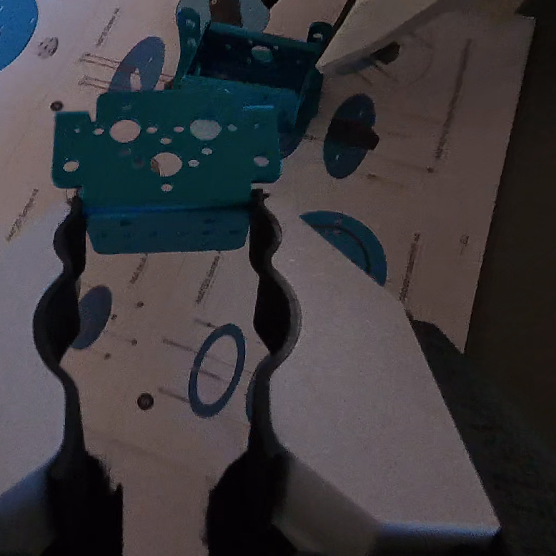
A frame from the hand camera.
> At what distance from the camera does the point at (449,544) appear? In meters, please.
0.068 meters
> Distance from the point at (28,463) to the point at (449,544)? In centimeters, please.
4.9 centimeters
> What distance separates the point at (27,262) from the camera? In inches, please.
3.9 inches
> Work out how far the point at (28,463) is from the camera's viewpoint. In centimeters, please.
6.6 centimeters
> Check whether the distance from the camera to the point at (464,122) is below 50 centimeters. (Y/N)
Y
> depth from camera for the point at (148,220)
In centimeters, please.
14.1 centimeters
